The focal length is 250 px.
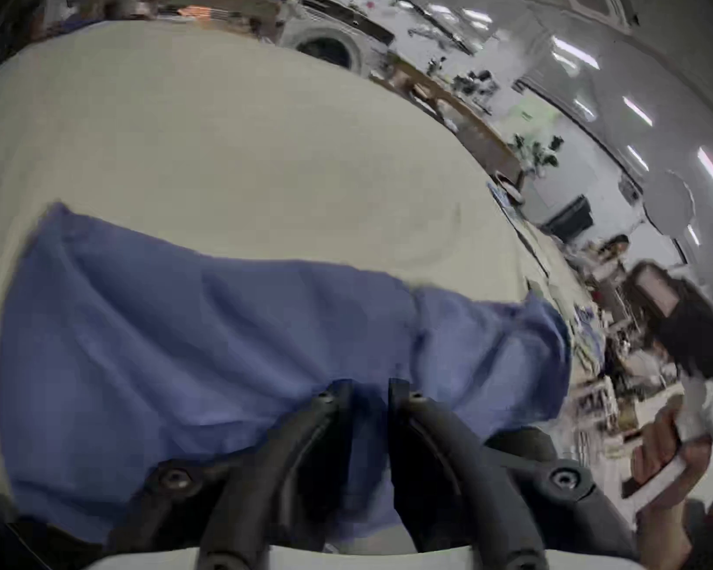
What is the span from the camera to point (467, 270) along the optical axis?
11.66 inches

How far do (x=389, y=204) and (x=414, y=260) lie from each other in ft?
0.260

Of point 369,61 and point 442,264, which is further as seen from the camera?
point 369,61

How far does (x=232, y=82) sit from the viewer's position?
0.831 ft

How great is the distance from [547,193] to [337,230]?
17.420 feet

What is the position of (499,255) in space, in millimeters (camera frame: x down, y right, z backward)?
(-52, 260, -400)

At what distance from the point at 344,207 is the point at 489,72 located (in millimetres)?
4784

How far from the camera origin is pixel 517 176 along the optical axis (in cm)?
326.6

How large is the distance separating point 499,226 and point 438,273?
37.1 centimetres

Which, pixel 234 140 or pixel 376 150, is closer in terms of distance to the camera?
pixel 234 140

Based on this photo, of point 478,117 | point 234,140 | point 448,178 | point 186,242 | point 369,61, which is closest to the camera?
point 186,242

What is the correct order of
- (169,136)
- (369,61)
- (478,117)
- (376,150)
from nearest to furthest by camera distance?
(169,136) → (376,150) → (369,61) → (478,117)

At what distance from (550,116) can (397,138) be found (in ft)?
16.981

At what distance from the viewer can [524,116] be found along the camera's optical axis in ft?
11.186

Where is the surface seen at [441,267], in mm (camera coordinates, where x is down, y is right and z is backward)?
(-19, 94, -263)

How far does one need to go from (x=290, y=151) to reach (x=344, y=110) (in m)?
0.246

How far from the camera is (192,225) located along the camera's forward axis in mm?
134

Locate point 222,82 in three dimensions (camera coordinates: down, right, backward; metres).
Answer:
(-0.284, -0.197, -0.241)

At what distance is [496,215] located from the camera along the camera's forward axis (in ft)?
1.802

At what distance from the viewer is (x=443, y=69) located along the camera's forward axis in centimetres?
442.8

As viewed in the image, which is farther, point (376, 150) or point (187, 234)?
point (376, 150)

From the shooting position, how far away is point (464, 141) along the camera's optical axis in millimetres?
3988

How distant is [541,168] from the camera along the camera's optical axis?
277.4 centimetres
